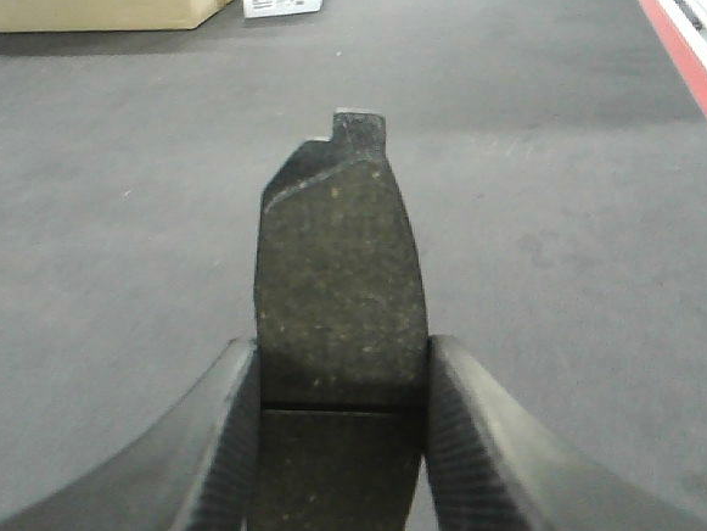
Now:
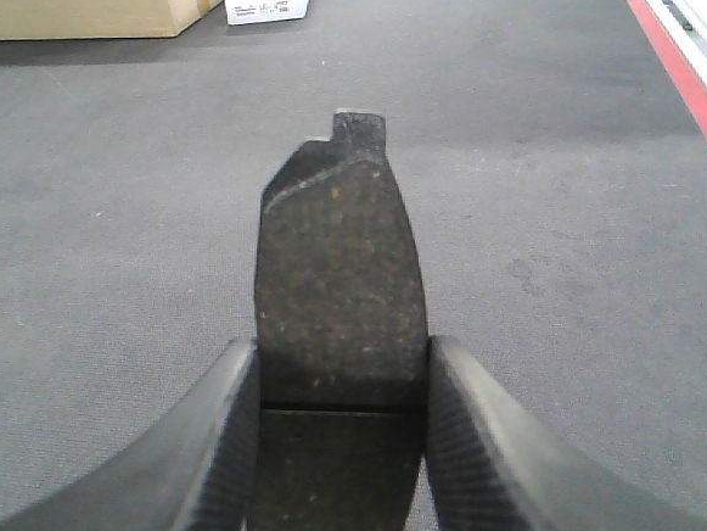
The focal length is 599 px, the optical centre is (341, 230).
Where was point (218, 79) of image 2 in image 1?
[237, 69]
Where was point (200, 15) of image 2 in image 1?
[218, 7]
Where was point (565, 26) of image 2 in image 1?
[574, 18]
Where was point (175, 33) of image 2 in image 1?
[194, 25]
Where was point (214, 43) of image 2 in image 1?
[233, 34]
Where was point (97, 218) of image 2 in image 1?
[126, 197]
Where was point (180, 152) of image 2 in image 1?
[202, 137]
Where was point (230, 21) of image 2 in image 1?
[247, 14]
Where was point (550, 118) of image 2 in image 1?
[559, 106]
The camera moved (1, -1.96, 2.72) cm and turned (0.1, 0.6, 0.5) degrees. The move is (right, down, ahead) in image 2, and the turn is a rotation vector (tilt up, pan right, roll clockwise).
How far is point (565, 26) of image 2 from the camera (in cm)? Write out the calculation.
Match in image 1: (574, 18)
Lens distortion: small
With the camera's turn undone = (574, 18) rotated by (-0.1, -0.6, -0.5) degrees = (565, 18)
Parallax in y = 18 - 26 = -8 px, too small to triangulate
Estimated depth ≈ 88.8 cm
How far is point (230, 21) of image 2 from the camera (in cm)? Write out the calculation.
Match in image 1: (247, 14)
Lens distortion: small
With the camera's turn undone = (247, 14) rotated by (-0.1, -0.6, -0.5) degrees = (239, 16)
Parallax in x = 239 - 230 = 9 px, too small to triangulate
Estimated depth ≈ 106.8 cm
